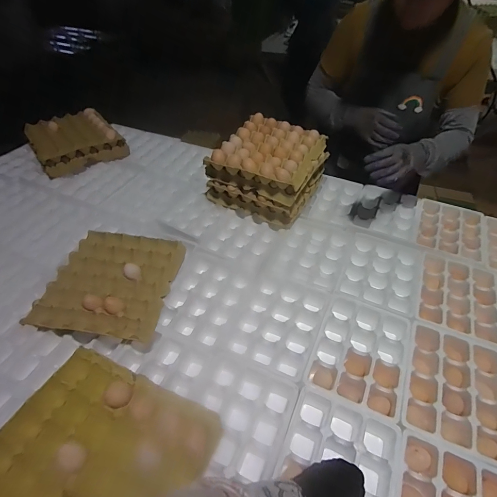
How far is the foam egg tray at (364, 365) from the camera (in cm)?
69.4
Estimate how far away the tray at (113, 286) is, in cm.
76.9
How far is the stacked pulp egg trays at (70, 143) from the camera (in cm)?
121.7
